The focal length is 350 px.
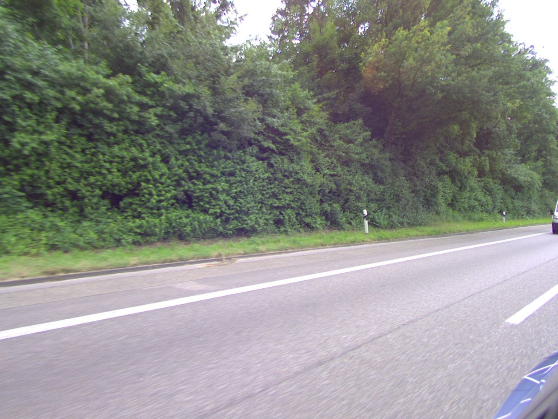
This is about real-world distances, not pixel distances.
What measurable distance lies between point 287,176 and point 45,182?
9.06m

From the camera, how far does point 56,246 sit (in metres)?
8.74

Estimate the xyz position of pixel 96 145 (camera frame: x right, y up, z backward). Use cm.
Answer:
(-538, 183, -989)

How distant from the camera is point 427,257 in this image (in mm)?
10814

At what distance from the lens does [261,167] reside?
1409cm

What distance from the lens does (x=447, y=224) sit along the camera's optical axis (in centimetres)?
2524

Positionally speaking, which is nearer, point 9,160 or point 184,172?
point 9,160

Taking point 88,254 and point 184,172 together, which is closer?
point 88,254

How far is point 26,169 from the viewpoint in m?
8.74

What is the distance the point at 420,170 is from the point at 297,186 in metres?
14.6

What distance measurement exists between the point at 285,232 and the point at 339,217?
4.10 metres

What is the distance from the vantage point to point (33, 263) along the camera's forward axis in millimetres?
6923

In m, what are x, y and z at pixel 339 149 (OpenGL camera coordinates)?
(3.24, 3.08, -18.85)

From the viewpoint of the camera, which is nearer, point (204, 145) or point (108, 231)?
point (108, 231)

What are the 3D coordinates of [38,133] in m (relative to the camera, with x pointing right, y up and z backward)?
(-6.47, 1.96, -8.92)

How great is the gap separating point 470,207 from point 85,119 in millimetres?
31389

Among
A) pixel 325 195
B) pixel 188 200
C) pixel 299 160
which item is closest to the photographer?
pixel 188 200

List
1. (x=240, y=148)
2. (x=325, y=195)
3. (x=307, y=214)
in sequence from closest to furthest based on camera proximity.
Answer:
(x=240, y=148) < (x=307, y=214) < (x=325, y=195)

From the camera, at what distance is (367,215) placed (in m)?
16.3

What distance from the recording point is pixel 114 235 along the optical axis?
32.1 ft

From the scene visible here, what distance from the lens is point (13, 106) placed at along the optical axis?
8.61m

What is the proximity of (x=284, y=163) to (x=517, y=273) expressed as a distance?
879 cm

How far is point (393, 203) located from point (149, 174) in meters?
15.3
